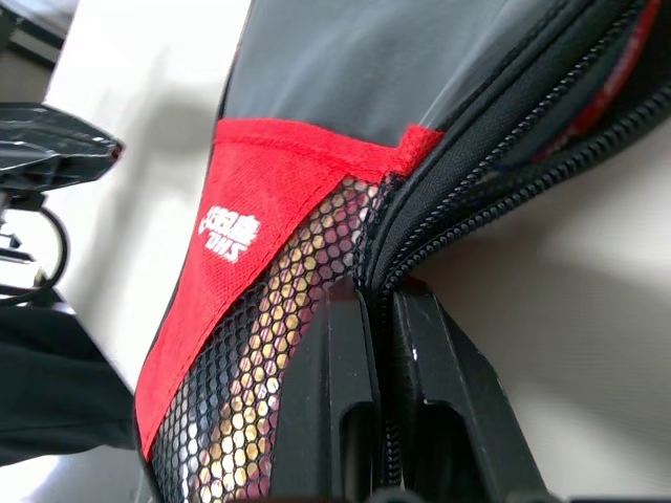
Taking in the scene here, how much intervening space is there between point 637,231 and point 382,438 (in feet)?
0.23

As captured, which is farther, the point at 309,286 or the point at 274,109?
the point at 274,109

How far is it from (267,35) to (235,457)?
0.14 metres

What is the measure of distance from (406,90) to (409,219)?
4.2 centimetres

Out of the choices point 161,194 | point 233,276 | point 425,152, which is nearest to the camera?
point 425,152

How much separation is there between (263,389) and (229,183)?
0.07 meters

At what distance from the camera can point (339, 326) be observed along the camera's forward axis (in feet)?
0.23

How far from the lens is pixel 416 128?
0.08 m

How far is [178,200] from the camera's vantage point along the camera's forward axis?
0.24 metres

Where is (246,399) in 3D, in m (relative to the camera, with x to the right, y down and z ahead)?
(-0.021, 0.038, 0.104)

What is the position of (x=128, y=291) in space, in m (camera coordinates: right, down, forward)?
(-0.124, 0.025, 0.252)

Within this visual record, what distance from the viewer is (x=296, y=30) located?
0.14 metres

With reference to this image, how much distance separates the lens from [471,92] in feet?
0.24

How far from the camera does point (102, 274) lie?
28.0 cm

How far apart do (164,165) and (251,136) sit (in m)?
0.14

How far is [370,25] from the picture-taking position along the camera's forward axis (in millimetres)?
119

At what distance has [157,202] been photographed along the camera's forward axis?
0.25 m

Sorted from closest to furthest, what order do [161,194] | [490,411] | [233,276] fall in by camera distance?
[490,411]
[233,276]
[161,194]

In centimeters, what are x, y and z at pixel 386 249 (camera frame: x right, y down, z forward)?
(1.1, 0.0, 8.5)

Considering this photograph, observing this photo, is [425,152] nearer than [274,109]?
Yes

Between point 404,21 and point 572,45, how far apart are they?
0.06 metres

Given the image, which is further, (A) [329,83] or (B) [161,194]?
(B) [161,194]

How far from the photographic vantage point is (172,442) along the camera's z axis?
0.381 ft
